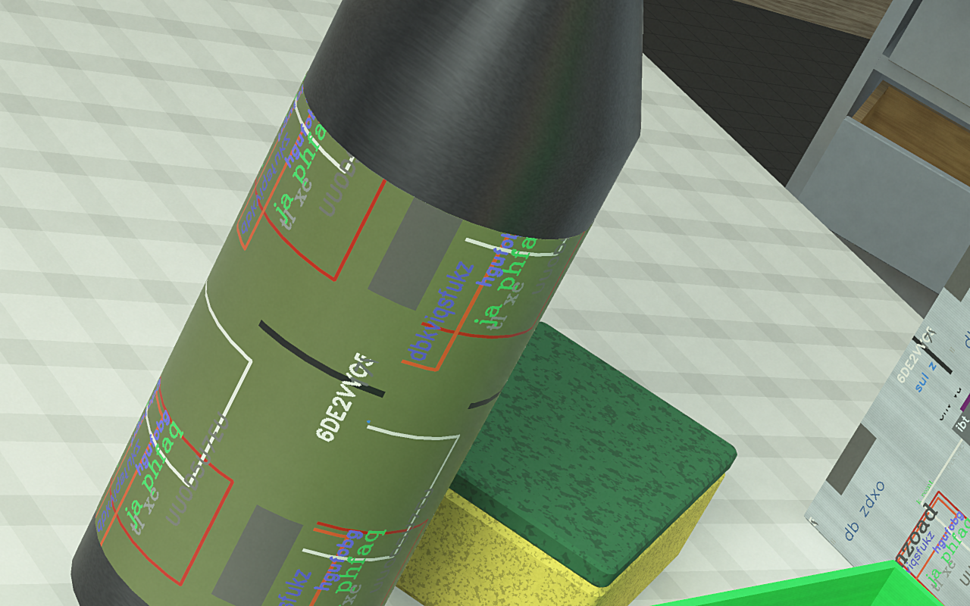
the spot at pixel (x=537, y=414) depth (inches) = 29
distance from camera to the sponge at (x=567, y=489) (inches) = 28
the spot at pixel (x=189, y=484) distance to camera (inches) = 24
